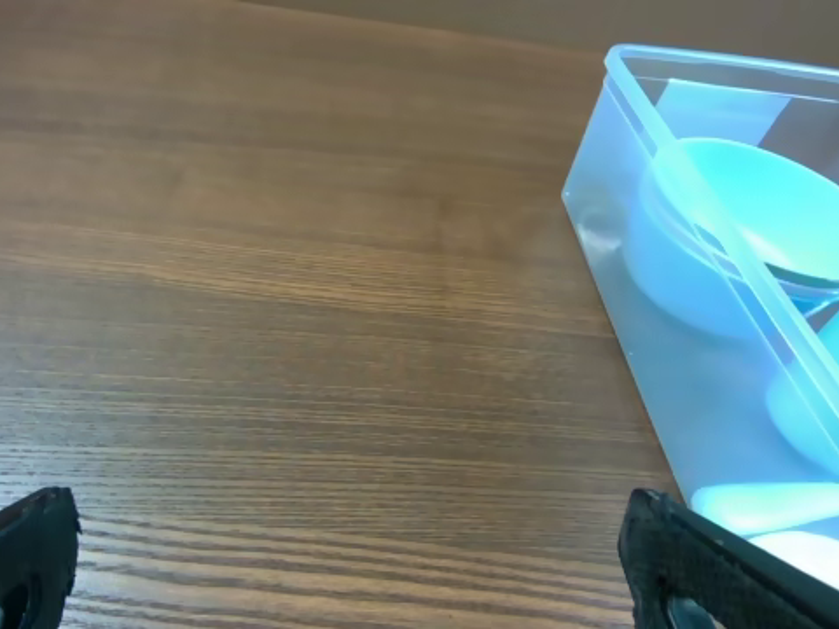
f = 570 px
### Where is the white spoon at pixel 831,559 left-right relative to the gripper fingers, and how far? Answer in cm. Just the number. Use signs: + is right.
14.1

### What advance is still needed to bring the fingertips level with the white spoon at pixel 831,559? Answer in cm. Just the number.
4.6

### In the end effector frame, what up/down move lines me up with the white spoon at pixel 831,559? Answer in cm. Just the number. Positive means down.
6.4

